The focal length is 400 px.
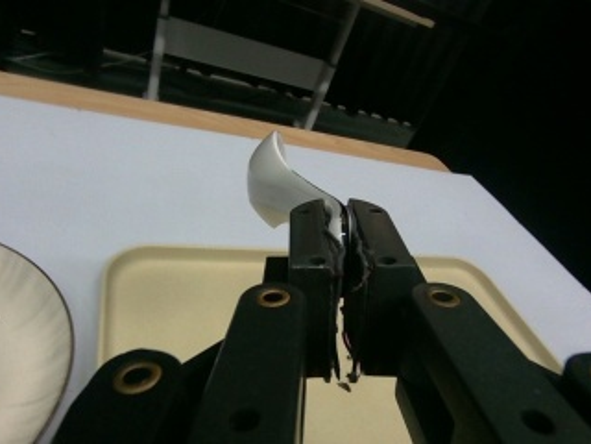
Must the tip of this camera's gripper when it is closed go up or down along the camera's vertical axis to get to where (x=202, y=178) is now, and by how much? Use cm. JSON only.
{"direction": "up", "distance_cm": 5.2}

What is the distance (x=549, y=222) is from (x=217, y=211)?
3.461 ft

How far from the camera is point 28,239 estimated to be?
0.926ft

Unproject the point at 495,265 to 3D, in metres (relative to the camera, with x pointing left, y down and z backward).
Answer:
(-0.245, 0.053, -0.487)

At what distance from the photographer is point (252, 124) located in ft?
1.966

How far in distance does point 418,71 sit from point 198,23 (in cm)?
158.7

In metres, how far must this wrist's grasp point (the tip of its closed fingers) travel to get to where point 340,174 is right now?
0.423

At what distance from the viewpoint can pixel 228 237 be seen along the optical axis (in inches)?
14.10

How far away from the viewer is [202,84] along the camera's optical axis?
7.148ft

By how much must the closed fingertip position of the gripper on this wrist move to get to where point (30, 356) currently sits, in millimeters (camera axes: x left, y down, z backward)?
(153, 64, -101)

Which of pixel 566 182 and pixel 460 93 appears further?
pixel 460 93

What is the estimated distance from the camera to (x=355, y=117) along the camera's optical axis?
2.778 meters

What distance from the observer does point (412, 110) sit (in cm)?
290.1

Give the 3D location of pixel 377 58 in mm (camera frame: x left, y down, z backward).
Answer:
(-529, -1052, -2573)

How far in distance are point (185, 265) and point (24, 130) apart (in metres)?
0.214

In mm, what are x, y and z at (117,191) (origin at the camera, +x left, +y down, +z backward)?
(157, -27, -354)

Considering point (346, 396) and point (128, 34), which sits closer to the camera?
point (346, 396)

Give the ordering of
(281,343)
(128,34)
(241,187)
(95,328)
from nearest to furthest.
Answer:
(281,343)
(95,328)
(241,187)
(128,34)

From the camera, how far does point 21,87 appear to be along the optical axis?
0.462 meters

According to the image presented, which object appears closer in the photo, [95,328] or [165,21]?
[95,328]

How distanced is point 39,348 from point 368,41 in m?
2.636

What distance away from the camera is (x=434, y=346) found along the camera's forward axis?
6.2 centimetres

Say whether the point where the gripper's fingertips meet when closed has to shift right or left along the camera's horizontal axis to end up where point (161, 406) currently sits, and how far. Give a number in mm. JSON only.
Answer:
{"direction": "left", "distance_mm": 28}

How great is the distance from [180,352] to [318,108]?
6.297 ft

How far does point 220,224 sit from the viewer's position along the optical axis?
368 millimetres

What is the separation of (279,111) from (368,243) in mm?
2300

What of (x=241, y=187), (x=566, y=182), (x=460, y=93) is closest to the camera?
(x=241, y=187)
